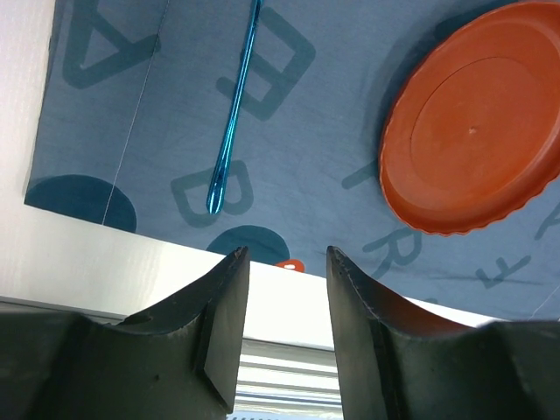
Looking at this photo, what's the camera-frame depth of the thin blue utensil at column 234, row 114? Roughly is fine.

about 23 centimeters

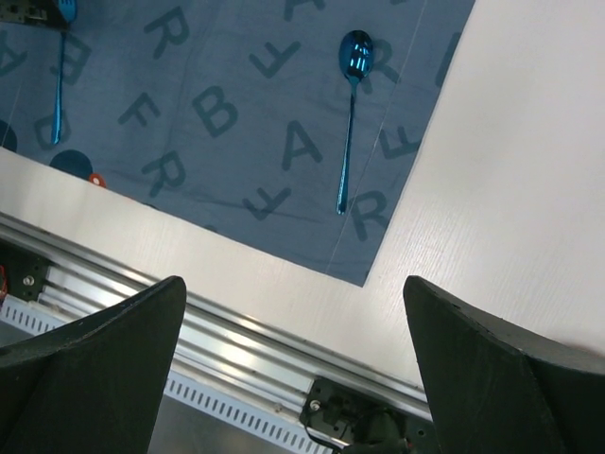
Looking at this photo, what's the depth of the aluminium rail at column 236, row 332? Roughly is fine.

about 50 centimeters

